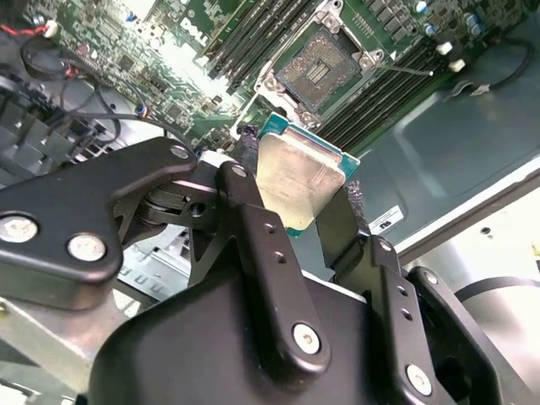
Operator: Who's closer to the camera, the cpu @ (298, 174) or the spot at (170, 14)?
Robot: the cpu @ (298, 174)
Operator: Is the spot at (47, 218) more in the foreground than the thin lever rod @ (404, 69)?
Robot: yes
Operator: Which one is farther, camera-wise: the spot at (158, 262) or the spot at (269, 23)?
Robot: the spot at (158, 262)
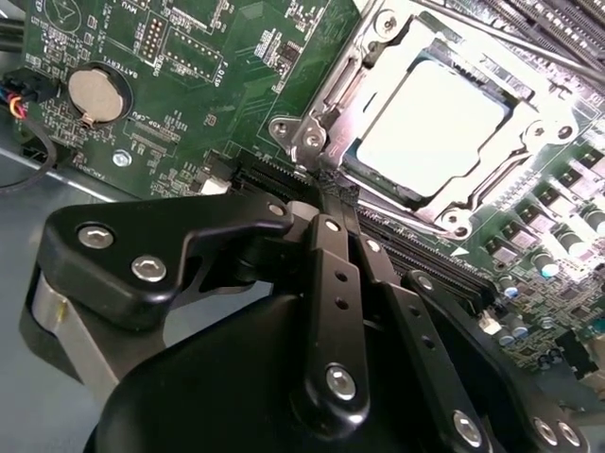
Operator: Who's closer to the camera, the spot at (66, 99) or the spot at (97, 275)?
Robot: the spot at (97, 275)
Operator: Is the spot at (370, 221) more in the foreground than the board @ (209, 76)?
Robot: no
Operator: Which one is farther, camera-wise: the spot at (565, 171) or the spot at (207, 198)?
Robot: the spot at (565, 171)
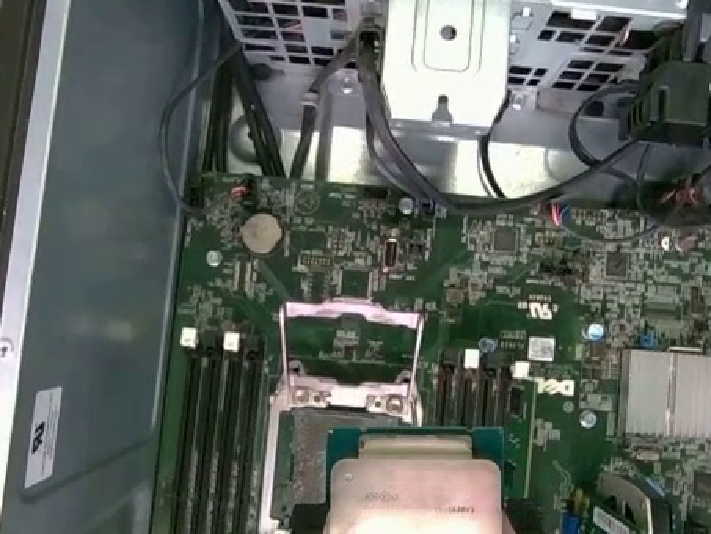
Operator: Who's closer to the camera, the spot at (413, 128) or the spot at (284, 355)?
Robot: the spot at (413, 128)
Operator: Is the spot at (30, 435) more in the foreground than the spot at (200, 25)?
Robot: yes
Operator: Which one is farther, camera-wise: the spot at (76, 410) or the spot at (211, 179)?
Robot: the spot at (211, 179)
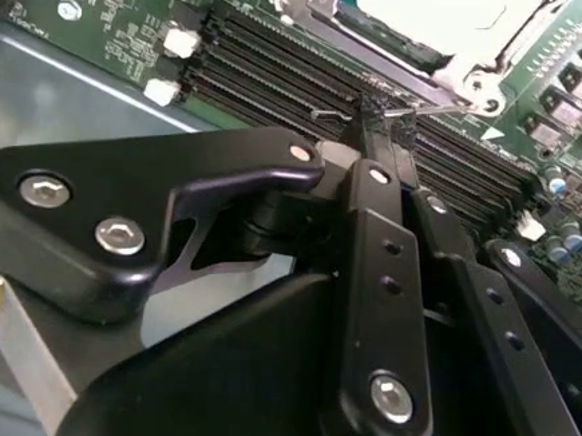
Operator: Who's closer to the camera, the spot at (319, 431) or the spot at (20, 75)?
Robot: the spot at (319, 431)
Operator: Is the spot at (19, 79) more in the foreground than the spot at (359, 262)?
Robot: no
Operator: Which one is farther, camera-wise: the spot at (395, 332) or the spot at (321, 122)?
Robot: the spot at (321, 122)
